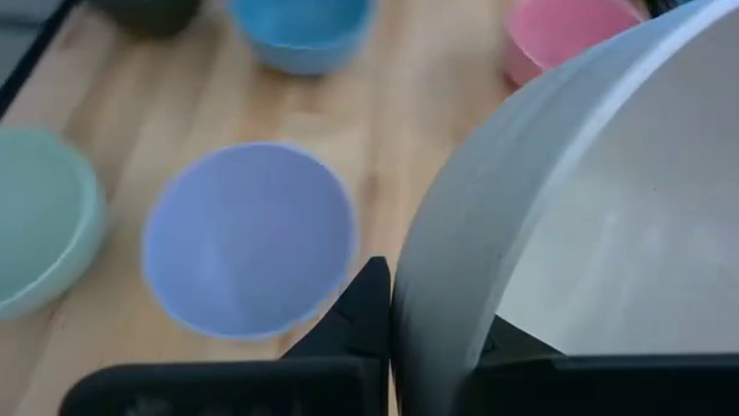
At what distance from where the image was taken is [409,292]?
3.33 inches

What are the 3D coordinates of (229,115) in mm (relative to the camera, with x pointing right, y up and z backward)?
(-146, 96, -409)

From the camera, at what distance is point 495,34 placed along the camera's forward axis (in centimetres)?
49.4

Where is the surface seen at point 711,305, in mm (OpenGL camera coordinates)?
(111, -32, -128)

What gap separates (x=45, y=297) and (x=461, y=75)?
0.441 meters

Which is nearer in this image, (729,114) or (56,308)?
(729,114)

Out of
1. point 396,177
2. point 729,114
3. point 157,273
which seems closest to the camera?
point 729,114

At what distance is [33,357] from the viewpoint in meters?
0.297

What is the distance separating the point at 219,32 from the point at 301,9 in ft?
0.333

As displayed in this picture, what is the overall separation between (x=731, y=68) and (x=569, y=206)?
0.175 feet

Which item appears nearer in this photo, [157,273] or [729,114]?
[729,114]

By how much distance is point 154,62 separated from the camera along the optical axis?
17.04 inches

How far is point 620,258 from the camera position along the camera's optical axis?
0.424 feet

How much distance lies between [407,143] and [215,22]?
279 millimetres

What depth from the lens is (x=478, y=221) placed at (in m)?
0.069

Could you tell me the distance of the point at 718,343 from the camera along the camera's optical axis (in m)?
0.128

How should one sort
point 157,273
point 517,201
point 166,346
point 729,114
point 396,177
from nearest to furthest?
point 517,201
point 729,114
point 157,273
point 166,346
point 396,177

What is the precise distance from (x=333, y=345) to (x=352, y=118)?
14.88 inches

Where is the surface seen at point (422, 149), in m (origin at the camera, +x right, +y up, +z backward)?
(0.055, 0.060, -0.410)

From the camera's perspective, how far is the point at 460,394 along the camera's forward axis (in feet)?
0.200

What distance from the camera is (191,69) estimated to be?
1.420 ft

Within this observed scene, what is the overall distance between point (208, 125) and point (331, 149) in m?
0.130

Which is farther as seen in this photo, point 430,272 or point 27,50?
point 27,50
